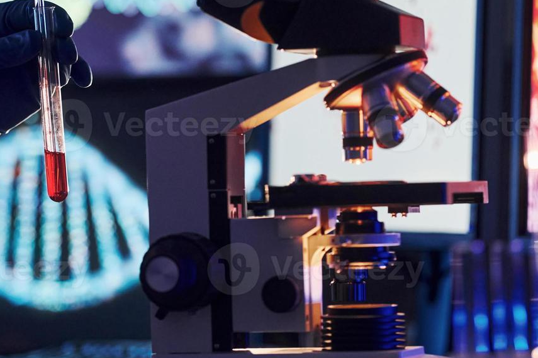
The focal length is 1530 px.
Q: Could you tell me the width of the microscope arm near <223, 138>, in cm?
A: 7.0 cm, roughly.
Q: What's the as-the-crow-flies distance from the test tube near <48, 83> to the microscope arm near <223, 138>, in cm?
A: Around 13.1 cm, point to point.
